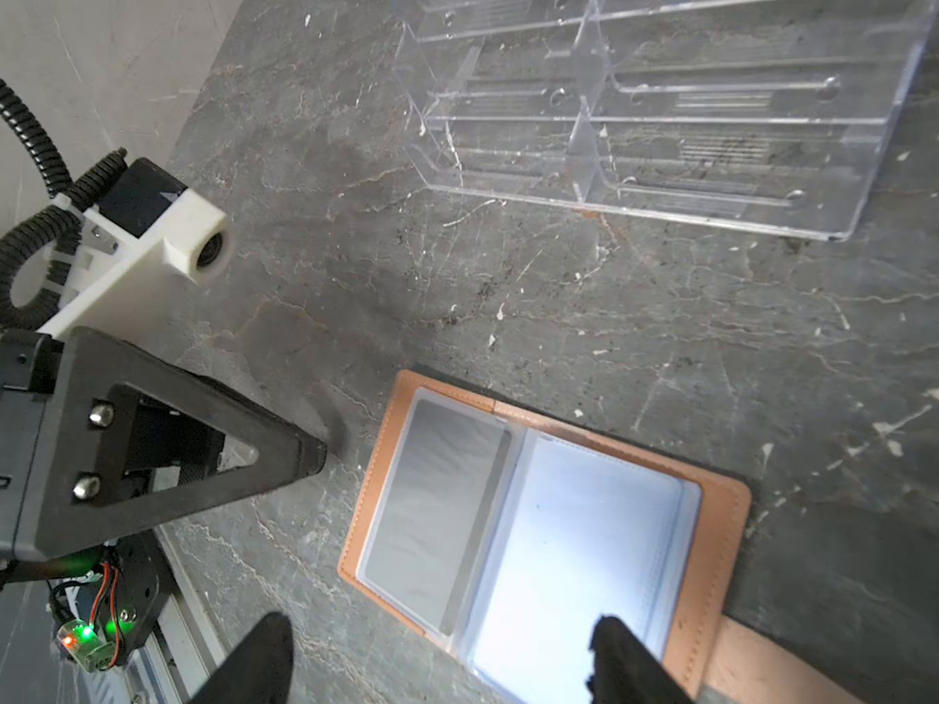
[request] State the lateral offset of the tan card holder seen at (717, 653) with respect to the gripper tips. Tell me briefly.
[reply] Probably 9.2 centimetres to the right.
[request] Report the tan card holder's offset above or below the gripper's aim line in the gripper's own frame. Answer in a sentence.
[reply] Jog 5.9 centimetres down.
